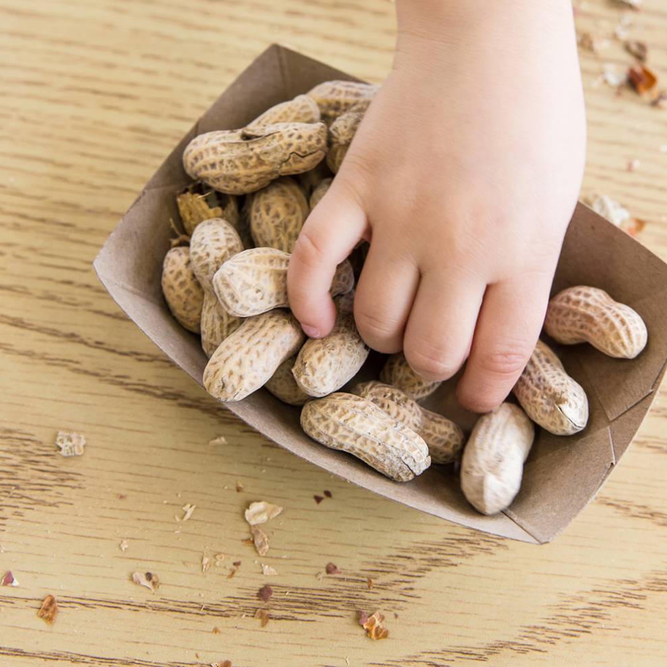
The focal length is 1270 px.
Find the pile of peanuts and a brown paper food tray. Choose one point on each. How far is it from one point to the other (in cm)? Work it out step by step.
Pile of peanuts: pixel (319, 370), depth ≈ 30.5 cm
Brown paper food tray: pixel (434, 488), depth ≈ 31.4 cm
Offset in the image plane ≈ 4.1 cm
Depth offset = 31.4 - 30.5 = 0.9 cm
Straight-line distance = √(offset in the image plane² + depth offset²) = √(4.1² + 0.9²) = 4.2 cm
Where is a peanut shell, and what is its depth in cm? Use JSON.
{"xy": [255, 155], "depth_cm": 32.3}
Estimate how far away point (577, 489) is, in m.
0.30
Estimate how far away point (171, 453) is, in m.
0.33
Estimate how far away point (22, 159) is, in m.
0.36
